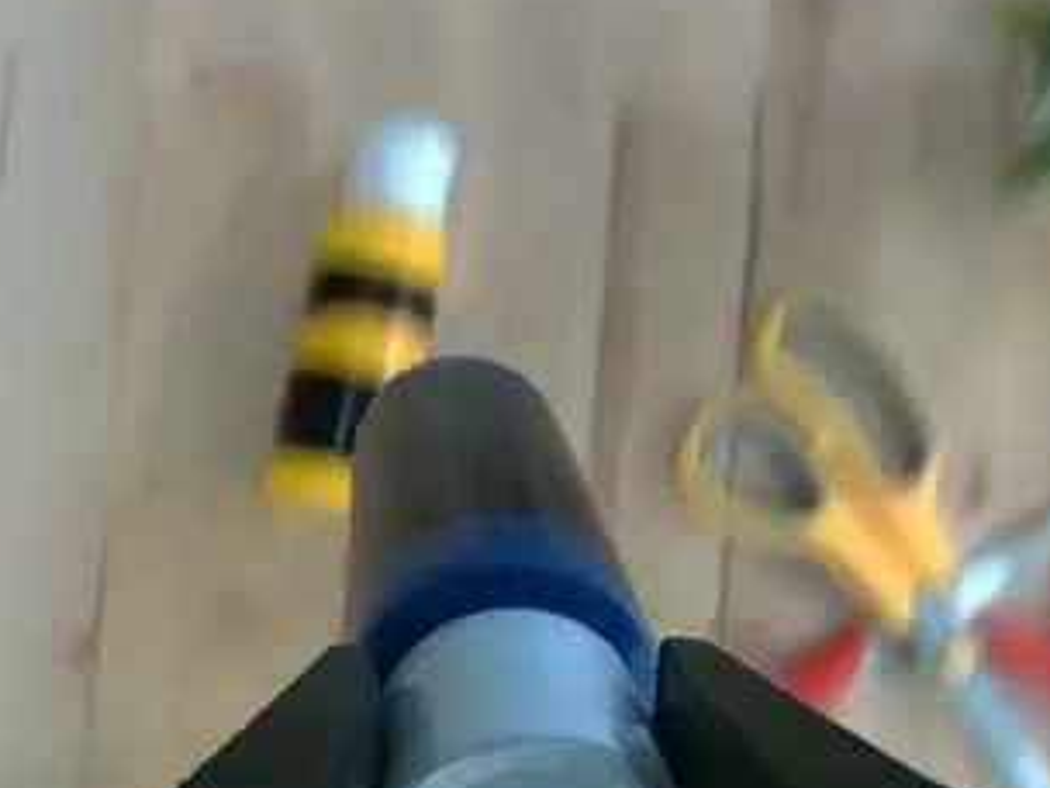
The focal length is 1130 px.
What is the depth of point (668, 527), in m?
0.33
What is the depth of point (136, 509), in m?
0.30
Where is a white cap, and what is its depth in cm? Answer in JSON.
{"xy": [405, 160], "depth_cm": 28.5}
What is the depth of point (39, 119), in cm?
29.4
